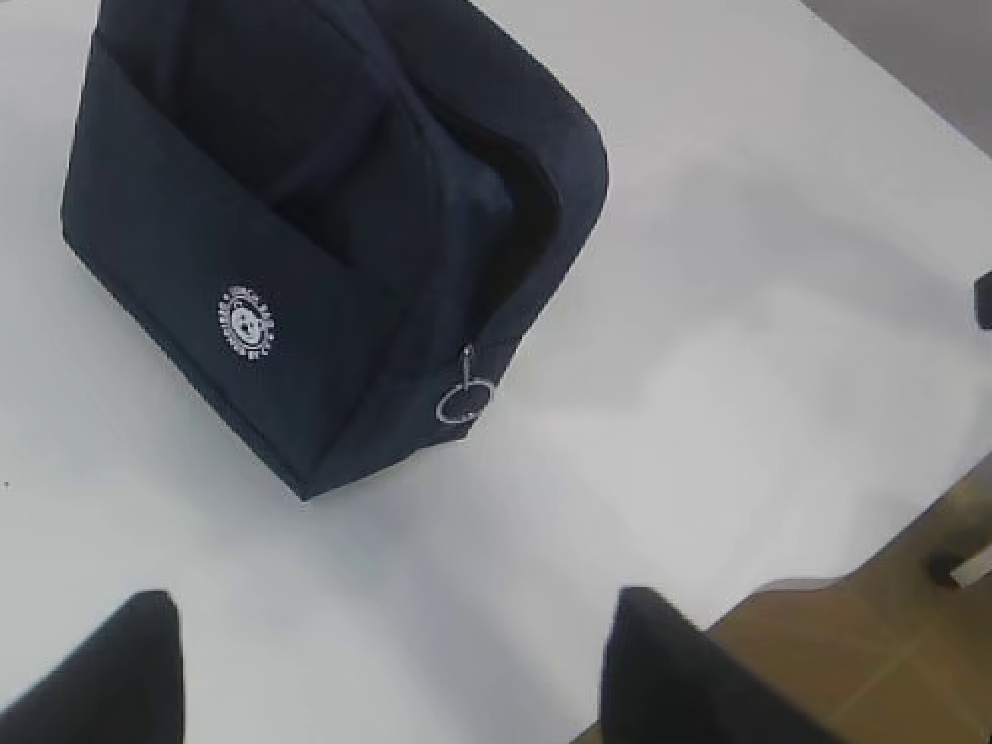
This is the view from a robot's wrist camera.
Would a gripper starting at the right edge of the image have less or more risk of hitting the round white logo than one at the left edge?

less

A vertical line starts at the photo's centre and slides sideways. To reach a side edge without ever crossing the round white logo, which way should it slide, left or right?

right

Say someone nudges the bag at [334, 187] straight toward the middle of the picture. Would it slide left or right?

right

